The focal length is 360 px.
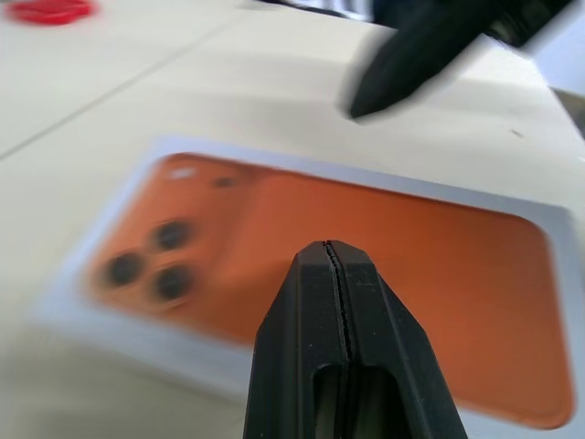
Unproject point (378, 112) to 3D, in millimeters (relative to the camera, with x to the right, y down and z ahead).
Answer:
(36, -45, 148)

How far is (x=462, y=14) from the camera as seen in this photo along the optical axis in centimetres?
12.6

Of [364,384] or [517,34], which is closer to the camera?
[364,384]

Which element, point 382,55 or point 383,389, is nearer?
point 383,389

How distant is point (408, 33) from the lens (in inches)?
5.29

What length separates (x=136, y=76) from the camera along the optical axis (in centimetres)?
30.5

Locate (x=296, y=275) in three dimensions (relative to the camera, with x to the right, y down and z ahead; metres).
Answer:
(0.001, 0.011, 0.074)

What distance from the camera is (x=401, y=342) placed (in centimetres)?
6.1

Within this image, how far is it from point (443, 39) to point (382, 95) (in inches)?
1.11

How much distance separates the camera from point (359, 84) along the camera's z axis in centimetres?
14.8

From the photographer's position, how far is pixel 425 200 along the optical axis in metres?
0.133

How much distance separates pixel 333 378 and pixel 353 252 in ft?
0.108

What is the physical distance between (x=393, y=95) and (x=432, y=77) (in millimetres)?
17

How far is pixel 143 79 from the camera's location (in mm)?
302

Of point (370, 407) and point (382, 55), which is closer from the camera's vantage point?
point (370, 407)

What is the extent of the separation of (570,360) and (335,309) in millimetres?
75

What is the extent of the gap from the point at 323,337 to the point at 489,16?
0.133 metres

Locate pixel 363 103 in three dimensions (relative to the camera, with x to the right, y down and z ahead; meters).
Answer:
(0.029, -0.048, 0.147)

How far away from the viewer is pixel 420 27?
13.1cm

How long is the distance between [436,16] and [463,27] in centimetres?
1.1

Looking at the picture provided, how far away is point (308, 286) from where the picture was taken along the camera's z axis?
69mm
